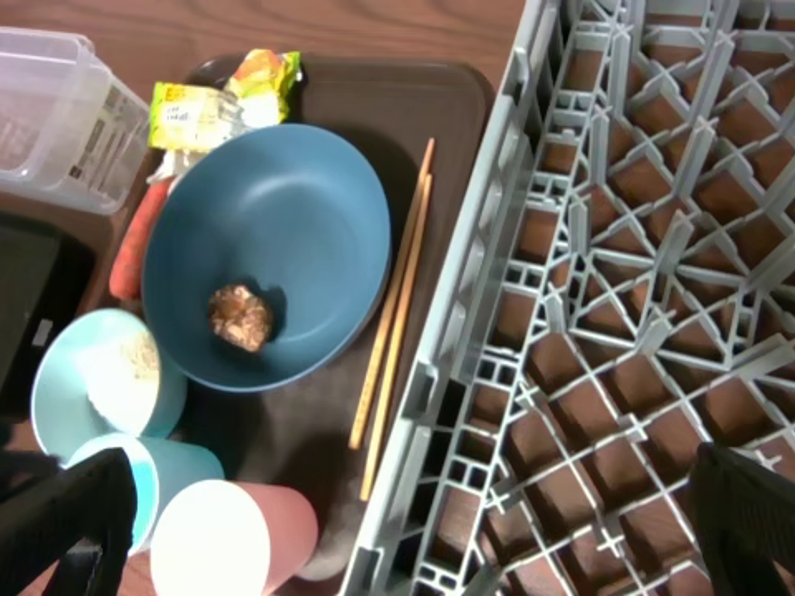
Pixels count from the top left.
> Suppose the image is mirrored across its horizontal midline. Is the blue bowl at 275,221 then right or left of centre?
left
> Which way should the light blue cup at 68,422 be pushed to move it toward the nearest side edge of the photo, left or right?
left
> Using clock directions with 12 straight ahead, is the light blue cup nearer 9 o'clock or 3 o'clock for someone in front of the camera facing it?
3 o'clock
